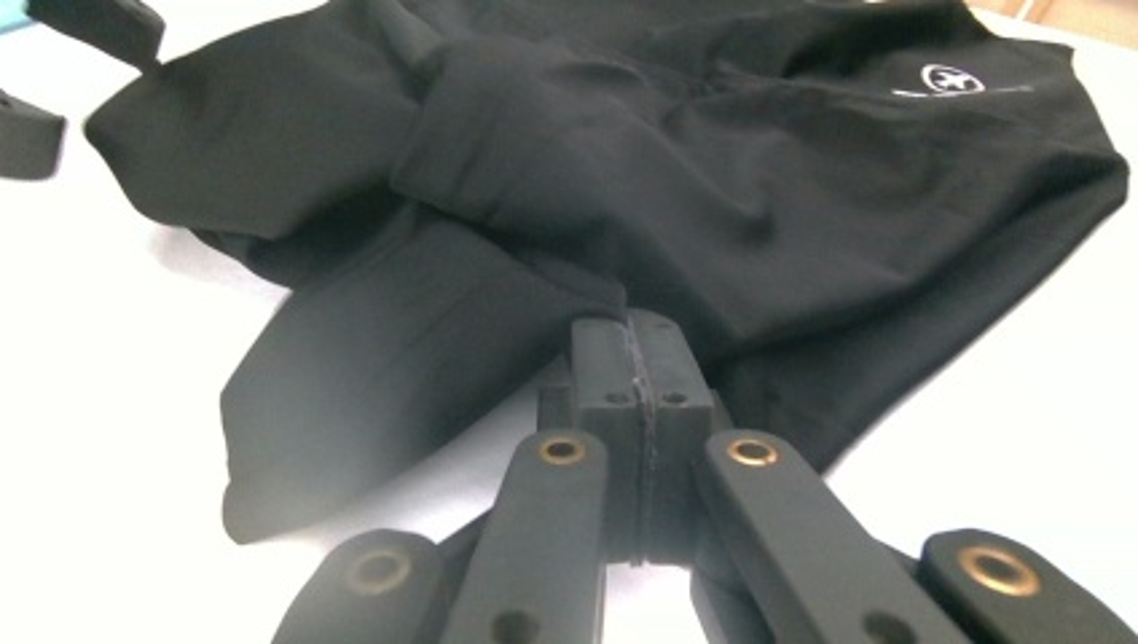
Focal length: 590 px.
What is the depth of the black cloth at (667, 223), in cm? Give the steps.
True size ~ 28.8 cm
Edges: (264, 273), (1124, 167)
Size in the image = sqrt((1124 - 264)**2 + (273 - 167)**2) = 867 px
Depth = focal length * true size / size in the image = 590 * 28.8 / 867 = 19.6 cm
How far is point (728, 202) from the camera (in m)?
0.174
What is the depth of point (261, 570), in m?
0.127
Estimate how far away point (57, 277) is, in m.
0.188
